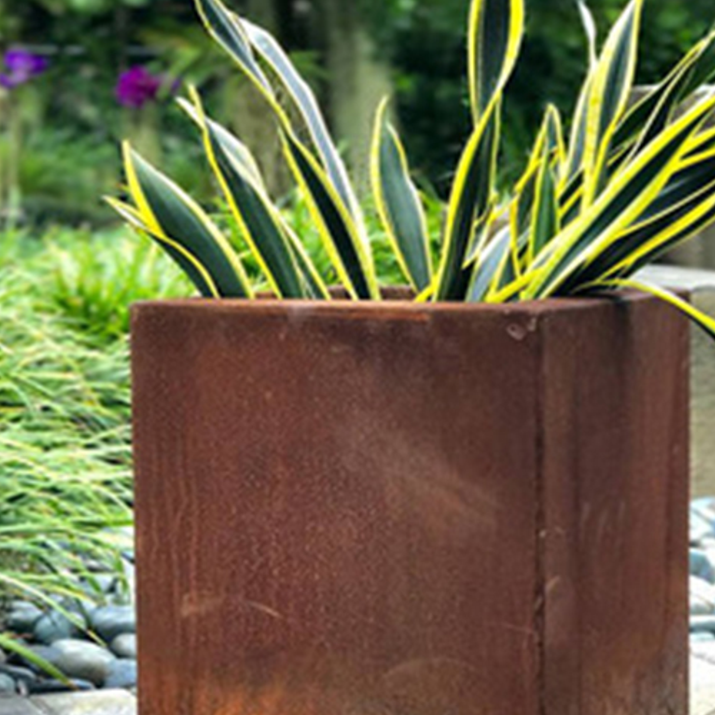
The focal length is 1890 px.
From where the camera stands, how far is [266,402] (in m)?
2.61

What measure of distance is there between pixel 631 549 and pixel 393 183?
66 cm

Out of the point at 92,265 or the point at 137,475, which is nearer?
the point at 137,475

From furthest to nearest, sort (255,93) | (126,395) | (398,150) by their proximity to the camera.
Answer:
1. (255,93)
2. (126,395)
3. (398,150)

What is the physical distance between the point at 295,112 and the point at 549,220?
590mm

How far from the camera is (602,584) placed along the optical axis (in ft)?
8.69

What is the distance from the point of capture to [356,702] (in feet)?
8.58

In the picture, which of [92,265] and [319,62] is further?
[319,62]

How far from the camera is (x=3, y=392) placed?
4544 mm

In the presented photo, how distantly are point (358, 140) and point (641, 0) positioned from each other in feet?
31.5

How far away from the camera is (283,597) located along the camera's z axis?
2635 millimetres

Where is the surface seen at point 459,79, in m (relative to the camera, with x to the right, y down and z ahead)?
(0.68, -1.86, 12.67)

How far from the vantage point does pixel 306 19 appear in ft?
44.2

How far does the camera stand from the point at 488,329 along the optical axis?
248 centimetres

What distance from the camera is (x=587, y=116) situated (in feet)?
9.36

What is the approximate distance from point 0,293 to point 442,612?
2.40 meters

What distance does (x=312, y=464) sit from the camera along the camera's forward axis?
102 inches

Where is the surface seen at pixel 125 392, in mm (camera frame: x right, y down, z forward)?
(-600, 91, 4879)

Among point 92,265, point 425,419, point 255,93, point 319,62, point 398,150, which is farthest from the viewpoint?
point 319,62

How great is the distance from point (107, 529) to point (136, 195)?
4.64ft

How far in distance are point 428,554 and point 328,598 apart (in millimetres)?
164

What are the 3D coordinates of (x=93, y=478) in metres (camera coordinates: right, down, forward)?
(-0.52, 0.24, 3.72)

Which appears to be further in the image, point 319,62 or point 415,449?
point 319,62
